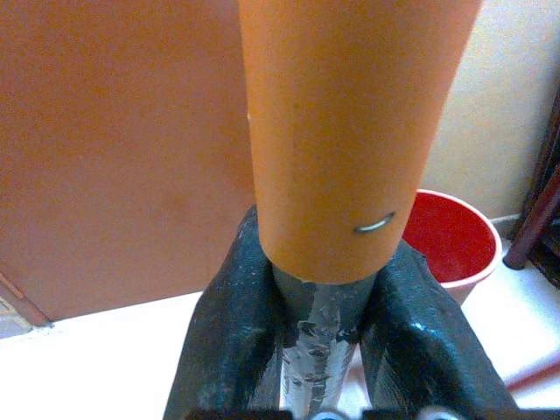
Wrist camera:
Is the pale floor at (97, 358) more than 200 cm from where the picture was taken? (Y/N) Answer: N
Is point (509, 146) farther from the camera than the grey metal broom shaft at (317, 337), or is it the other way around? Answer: point (509, 146)
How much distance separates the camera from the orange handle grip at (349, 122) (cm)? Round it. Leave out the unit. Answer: 6
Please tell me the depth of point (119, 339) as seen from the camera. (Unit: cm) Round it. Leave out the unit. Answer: 88
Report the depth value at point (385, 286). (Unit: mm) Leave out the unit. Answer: 67
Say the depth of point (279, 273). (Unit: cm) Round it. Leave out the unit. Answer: 7
